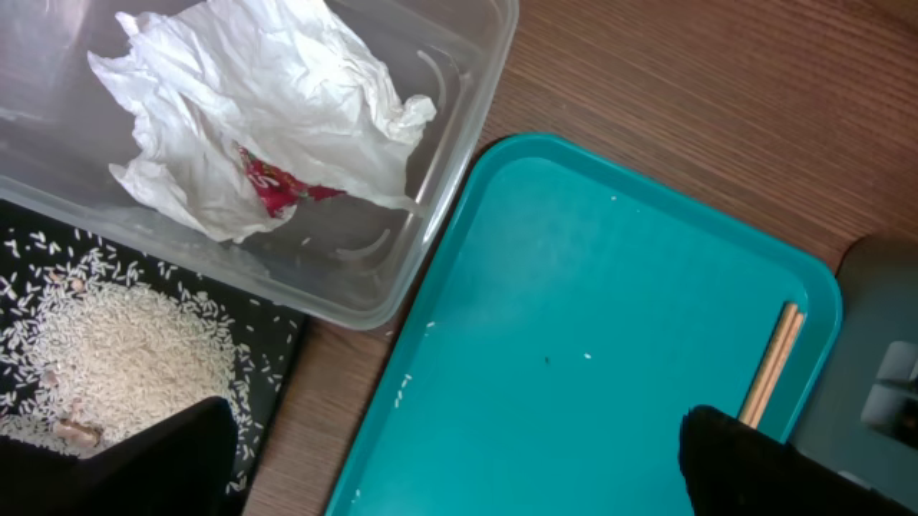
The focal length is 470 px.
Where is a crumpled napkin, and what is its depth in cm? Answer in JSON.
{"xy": [273, 99], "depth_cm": 27.3}
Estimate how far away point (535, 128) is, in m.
0.331
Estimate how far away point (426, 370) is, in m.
0.336
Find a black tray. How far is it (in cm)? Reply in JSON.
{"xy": [266, 374], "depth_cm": 32.4}
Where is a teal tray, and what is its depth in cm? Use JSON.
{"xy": [603, 316], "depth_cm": 34.4}
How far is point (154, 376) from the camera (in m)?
0.310
